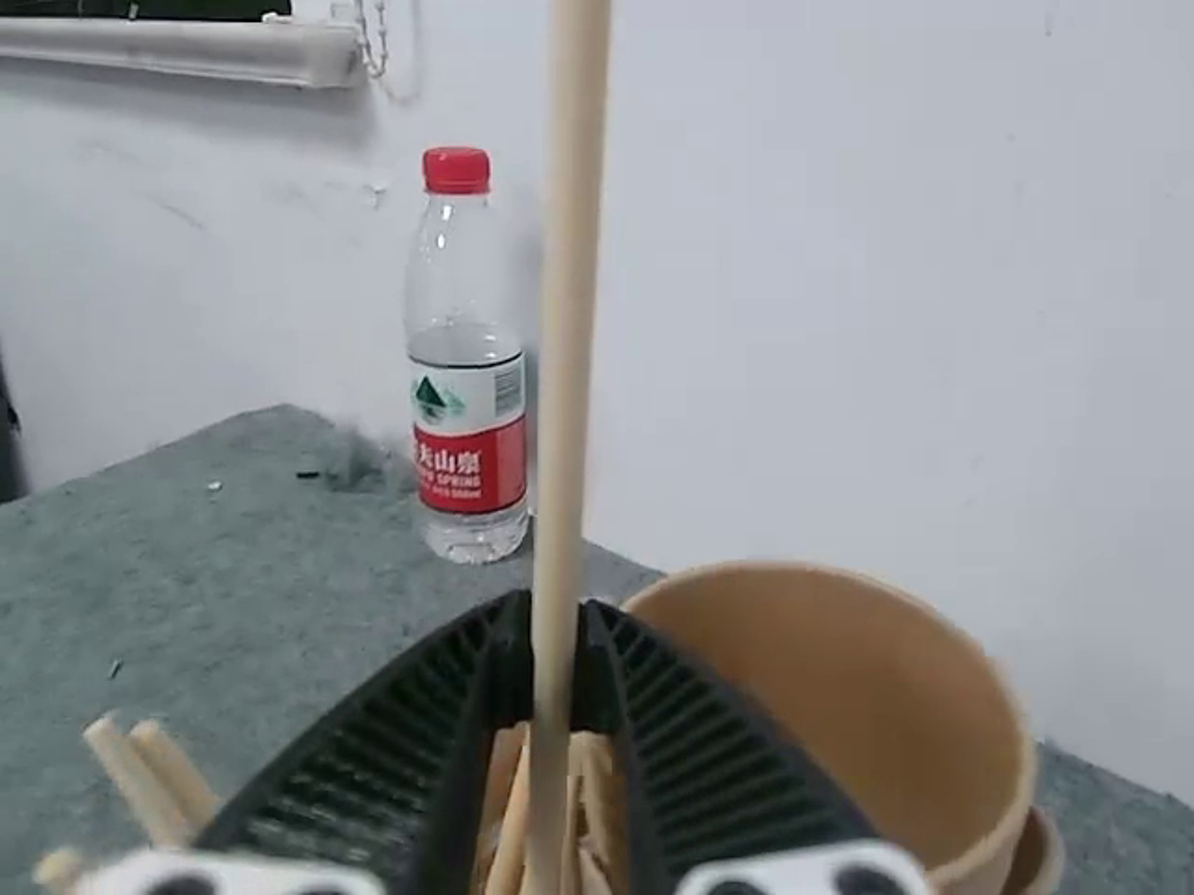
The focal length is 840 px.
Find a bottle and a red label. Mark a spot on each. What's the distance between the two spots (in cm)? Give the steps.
Bottle: at (461, 321), depth ~ 43.5 cm
Red label: at (471, 474), depth ~ 46.0 cm
Offset in the image plane ~ 8.0 cm
Depth offset = 46.0 - 43.5 = 2.5 cm
Distance = sqrt(offset in the image plane**2 + depth offset**2) = sqrt(8.0**2 + 2.5**2) = 8.4 cm
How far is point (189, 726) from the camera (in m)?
0.39
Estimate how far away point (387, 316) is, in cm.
55.1
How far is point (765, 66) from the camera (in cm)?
36.6
